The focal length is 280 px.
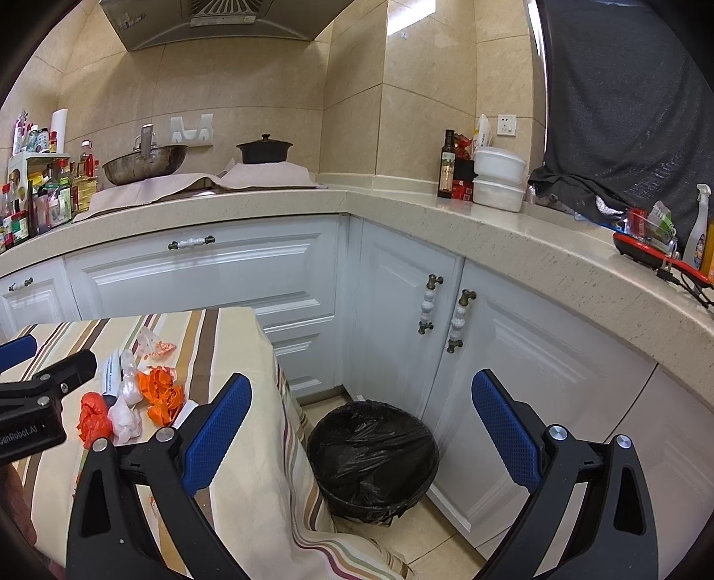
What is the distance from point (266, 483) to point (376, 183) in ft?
2.613

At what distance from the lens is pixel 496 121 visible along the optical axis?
30.62 inches

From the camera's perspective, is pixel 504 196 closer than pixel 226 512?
No

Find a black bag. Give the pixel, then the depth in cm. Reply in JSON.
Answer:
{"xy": [373, 455], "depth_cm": 54.9}

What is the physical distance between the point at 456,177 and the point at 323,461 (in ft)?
2.928

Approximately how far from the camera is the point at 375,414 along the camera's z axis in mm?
611

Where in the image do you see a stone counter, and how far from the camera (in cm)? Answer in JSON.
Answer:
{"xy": [513, 237], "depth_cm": 30.1}

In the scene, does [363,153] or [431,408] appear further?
[363,153]

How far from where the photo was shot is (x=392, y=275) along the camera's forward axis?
607mm

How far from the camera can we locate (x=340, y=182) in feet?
3.089

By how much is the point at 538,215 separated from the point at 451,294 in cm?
56.8

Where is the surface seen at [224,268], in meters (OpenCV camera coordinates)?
(-0.338, -0.077, 0.619)

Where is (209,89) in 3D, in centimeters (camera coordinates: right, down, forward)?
(-62.4, -87.0, 74.8)

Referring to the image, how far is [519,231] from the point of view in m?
0.298

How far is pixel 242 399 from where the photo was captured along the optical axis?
103mm

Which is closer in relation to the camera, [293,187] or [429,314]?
[429,314]

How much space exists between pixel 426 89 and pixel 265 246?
75.2 cm

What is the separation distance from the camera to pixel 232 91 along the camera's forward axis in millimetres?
803

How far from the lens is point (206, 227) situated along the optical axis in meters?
0.550
